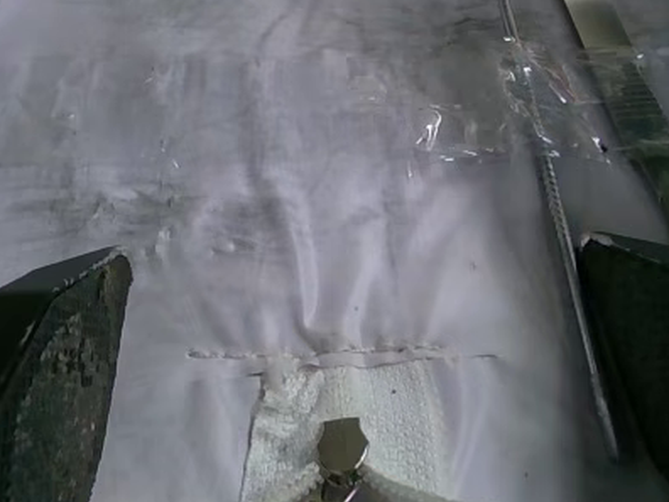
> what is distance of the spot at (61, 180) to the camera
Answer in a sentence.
The distance between the lens and the spot at (61, 180) is 121 mm.
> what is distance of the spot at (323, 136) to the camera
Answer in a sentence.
The distance between the lens and the spot at (323, 136) is 124 mm.
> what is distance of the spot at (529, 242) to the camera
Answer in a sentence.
The distance between the lens and the spot at (529, 242) is 107 mm.
